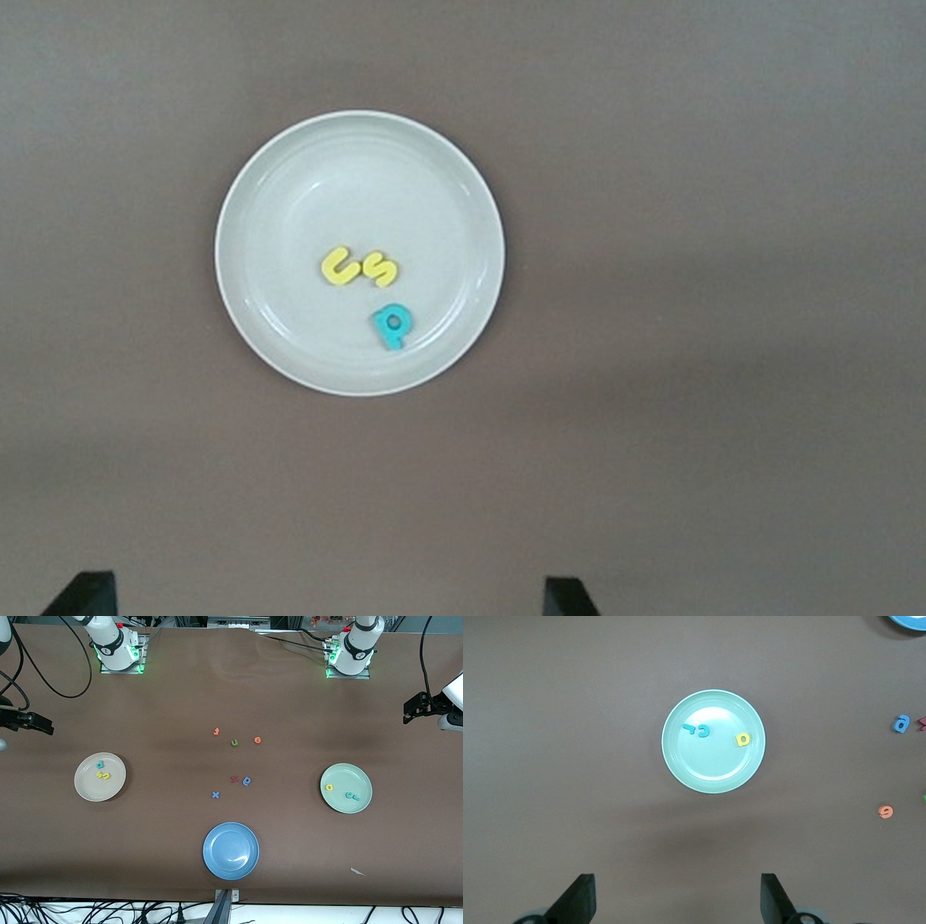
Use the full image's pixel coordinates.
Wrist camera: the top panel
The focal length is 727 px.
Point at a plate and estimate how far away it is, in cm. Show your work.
Location: (306, 217)
Endpoints: (256, 151), (462, 355)
Span in the image = sqrt((462 - 256)^2 + (355 - 151)^2) = 290 px
Physical span: about 20.1 cm
Depth = focal length * physical span / span in the image = 727 * 20.1 / 290 = 50.4 cm
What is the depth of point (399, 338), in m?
0.53
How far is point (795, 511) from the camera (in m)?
0.58
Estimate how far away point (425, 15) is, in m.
0.48
